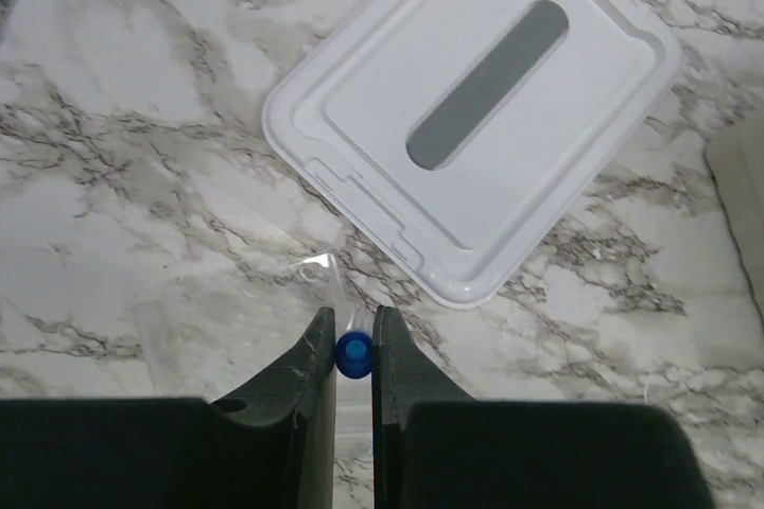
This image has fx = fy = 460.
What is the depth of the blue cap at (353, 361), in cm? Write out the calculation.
Actual size ≈ 1.3 cm
Edge pixels: (353, 331), (353, 379)
Size in the image = 379 − 331 = 48 px
Distance = focal length × actual size ÷ size in the image = 460 × 1.3 ÷ 48 = 12.5 cm
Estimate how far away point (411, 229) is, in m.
0.33
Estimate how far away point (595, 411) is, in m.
0.03
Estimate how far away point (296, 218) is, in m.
0.33
